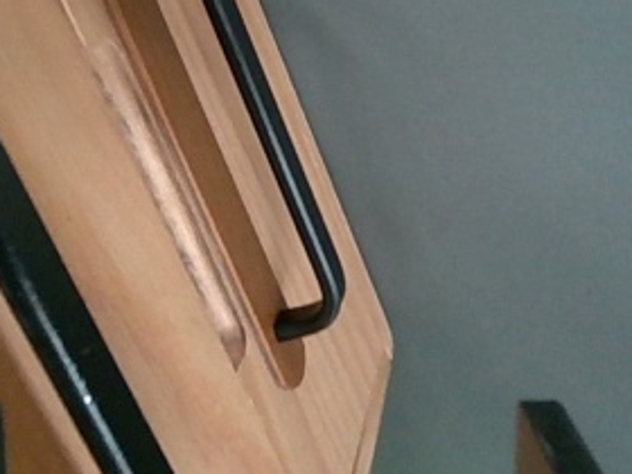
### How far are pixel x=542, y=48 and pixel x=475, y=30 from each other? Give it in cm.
Roughly 3.2 centimetres

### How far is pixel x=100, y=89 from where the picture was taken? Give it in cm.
Roughly 26.8 centimetres

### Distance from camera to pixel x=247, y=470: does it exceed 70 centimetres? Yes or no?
No

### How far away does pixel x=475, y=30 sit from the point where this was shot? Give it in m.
Roughly 0.403 metres

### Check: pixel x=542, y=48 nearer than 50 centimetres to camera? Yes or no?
Yes

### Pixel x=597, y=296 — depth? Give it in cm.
Roughly 45.9 centimetres

